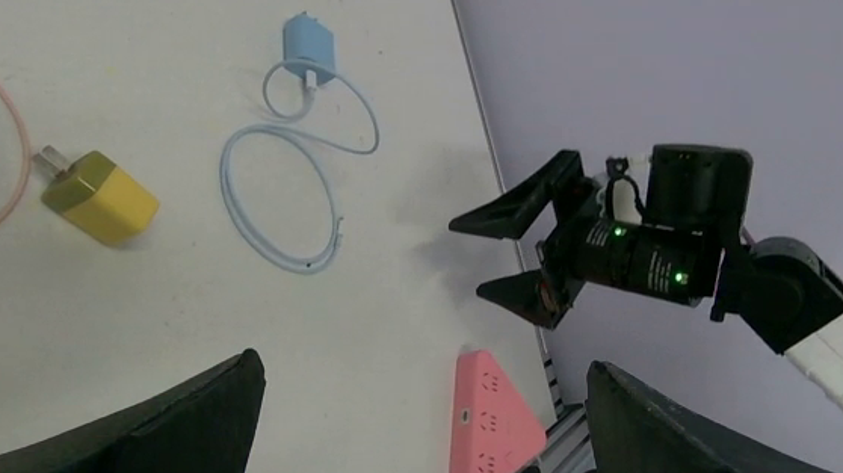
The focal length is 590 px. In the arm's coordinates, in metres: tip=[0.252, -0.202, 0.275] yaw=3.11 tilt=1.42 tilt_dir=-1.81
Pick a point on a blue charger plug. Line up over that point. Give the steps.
Blue charger plug: pixel (308, 40)
Spot straight below the gripper: (4, 460)
Offset right in the image ≈ 0.110 m
Offset up in the image ≈ 0.365 m
Image right, in the arm's axes = (cos(yaw), sin(yaw)) = (cos(3.11), sin(3.11)) = (-1.000, 0.032)
Image up, in the arm's axes = (-sin(yaw), cos(yaw)) = (-0.032, -1.000)
Move = offset right * image right + offset up * image up = 0.110 * (-1.000, 0.032) + 0.365 * (-0.032, -1.000) = (-0.122, -0.361) m
New position = tip + move = (0.252, -0.202) + (-0.122, -0.361) = (0.130, -0.563) m
Length of the move = sqrt((-0.122)^2 + (-0.361)^2) = 0.381 m
Lined up to begin with (within 0.02 m)? 0.381 >= 0.02, so no
